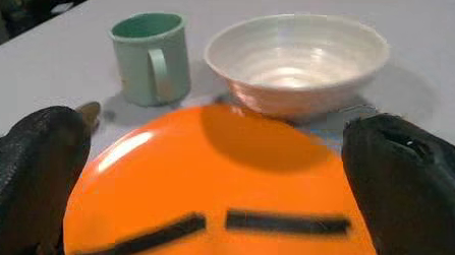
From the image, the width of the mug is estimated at 70mm.
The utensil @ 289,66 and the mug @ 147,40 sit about 151mm from each other.
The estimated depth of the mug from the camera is 396mm.
